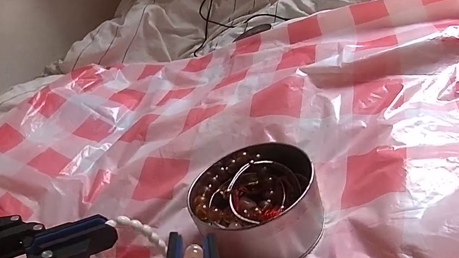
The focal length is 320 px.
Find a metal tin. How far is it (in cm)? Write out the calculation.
Position in the image: (269, 247)
Edge pixels: (201, 233), (317, 185)
Size in the image = √((317 - 201)² + (233 - 185)²) = 126 px
Physical size ≈ 8.5 cm
Depth = focal length × physical size / size in the image = 320 × 8.5 / 126 = 21.6 cm
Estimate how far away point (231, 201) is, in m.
0.245
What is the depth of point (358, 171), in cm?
23.1
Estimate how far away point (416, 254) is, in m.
0.145
